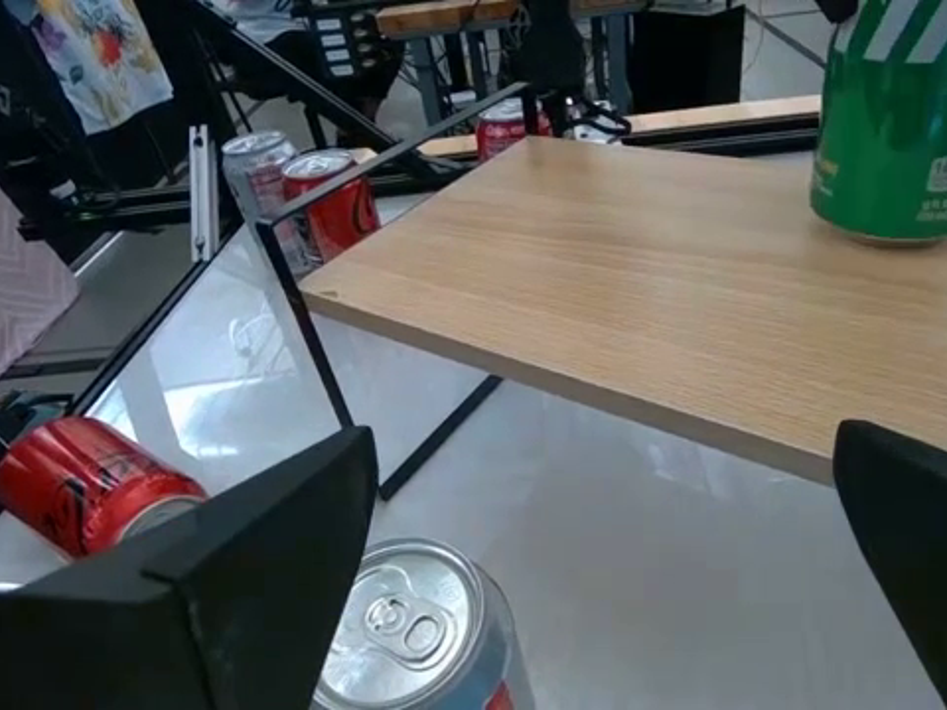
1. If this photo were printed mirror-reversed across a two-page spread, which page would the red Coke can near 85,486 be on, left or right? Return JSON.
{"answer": "right"}
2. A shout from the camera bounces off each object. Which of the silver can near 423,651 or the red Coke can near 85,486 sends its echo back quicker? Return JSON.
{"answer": "the silver can"}
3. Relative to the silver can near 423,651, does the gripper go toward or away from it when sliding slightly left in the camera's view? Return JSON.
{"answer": "toward"}
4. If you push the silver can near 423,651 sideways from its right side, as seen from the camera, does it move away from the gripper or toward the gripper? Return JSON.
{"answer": "away from the gripper"}
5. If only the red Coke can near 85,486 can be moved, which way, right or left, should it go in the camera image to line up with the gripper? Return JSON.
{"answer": "right"}
